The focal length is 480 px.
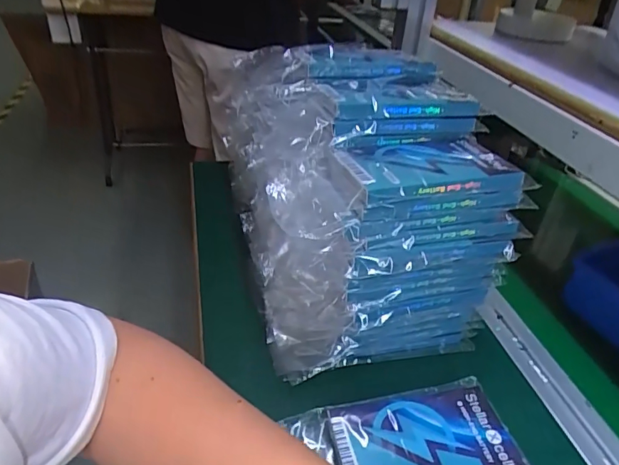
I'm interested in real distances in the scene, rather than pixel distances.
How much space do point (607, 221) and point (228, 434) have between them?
82.3 centimetres

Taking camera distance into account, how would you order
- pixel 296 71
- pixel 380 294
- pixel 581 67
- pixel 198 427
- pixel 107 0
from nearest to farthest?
pixel 198 427
pixel 380 294
pixel 296 71
pixel 581 67
pixel 107 0

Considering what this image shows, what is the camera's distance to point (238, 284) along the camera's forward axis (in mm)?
1064

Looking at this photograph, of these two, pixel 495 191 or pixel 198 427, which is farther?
pixel 495 191

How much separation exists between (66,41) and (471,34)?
2.276 metres

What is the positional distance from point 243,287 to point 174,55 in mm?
667

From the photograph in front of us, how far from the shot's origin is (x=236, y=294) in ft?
3.556

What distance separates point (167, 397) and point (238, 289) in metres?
0.790

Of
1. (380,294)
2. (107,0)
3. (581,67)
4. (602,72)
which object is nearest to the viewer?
(380,294)

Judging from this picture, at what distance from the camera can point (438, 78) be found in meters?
0.457

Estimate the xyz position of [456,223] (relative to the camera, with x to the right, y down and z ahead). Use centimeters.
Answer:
(11.5, -0.7, 37.1)

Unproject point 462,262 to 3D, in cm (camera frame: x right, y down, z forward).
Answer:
(12.4, 2.5, 38.6)

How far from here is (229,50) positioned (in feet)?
3.160

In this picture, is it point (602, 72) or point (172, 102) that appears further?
point (172, 102)

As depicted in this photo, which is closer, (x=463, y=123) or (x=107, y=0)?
(x=463, y=123)

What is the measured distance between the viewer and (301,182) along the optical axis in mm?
391

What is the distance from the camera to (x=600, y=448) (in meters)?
0.399

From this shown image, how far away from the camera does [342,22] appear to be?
4.093ft

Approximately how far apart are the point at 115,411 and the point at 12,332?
82mm

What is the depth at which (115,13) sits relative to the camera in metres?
1.779

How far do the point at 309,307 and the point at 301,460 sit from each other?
6.13 inches

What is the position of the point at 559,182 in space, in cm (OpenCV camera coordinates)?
(43.2, -8.6, 82.0)

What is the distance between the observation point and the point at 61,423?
0.263 metres
